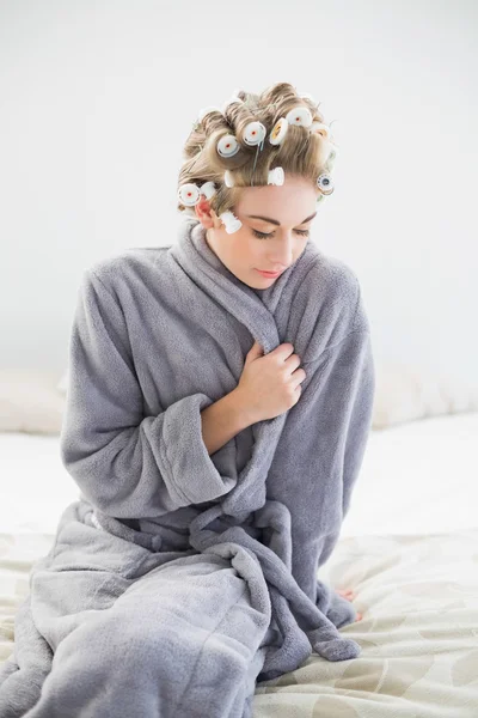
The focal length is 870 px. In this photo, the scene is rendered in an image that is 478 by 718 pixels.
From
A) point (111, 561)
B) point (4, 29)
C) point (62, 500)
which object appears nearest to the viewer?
point (111, 561)

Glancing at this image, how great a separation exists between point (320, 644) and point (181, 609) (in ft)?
1.15

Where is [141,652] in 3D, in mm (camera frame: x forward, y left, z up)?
(1134, 126, -381)

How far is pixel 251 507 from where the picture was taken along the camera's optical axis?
1510 millimetres

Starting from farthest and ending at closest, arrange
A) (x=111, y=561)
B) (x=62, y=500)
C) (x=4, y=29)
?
(x=4, y=29), (x=62, y=500), (x=111, y=561)

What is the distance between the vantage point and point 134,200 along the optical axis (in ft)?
9.55

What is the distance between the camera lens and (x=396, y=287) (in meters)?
3.10

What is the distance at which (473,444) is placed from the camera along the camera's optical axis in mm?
2602

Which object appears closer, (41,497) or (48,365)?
(41,497)

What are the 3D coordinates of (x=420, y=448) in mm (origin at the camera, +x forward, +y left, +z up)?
(2576, -534, -262)

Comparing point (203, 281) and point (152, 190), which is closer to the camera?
point (203, 281)

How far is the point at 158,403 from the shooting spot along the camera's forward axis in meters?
1.54

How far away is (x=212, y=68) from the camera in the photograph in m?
2.86

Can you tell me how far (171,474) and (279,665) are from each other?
358mm

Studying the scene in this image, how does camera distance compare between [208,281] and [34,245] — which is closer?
[208,281]

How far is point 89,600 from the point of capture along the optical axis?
1.40 metres

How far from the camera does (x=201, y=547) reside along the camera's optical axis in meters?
1.51

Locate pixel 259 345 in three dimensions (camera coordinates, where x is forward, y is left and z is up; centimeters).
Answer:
(148, -4, 2)

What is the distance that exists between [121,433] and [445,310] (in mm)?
1910

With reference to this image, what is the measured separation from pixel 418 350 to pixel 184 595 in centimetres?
205

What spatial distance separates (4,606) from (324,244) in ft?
5.76

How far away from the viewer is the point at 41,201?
114 inches

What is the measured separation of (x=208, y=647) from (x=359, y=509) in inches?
41.7
